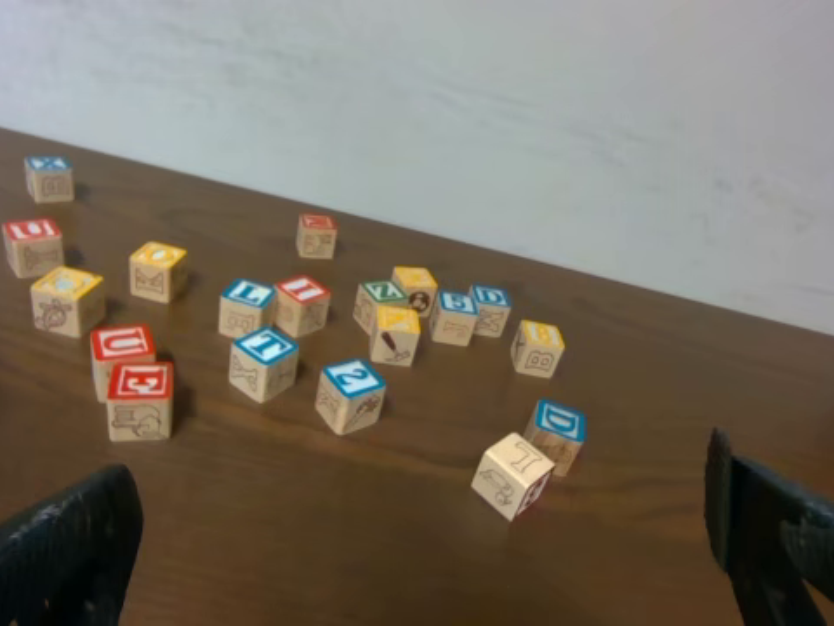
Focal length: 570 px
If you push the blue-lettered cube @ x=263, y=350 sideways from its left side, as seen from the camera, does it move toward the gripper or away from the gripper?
toward the gripper
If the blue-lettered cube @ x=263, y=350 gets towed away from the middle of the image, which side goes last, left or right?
right
